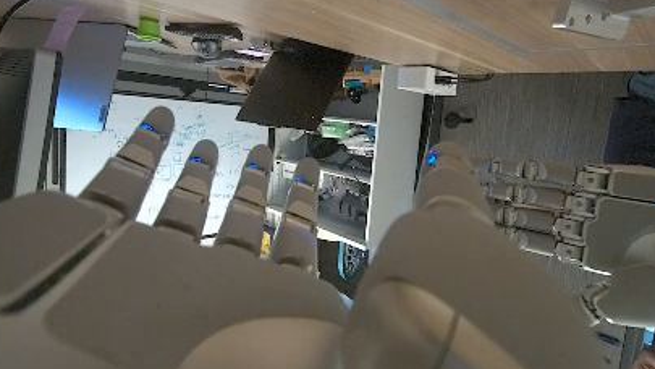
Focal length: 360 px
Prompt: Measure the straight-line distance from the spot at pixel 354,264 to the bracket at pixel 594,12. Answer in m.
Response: roughly 2.04 m

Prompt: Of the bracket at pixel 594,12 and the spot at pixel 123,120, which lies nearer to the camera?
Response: the bracket at pixel 594,12

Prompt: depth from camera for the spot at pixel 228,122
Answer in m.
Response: roughly 2.01 m

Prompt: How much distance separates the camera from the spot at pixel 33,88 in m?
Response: roughly 0.35 m

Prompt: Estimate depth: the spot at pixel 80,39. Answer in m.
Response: roughly 0.75 m

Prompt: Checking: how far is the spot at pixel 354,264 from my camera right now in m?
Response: roughly 2.26 m

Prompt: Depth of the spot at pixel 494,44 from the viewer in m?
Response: roughly 0.52 m

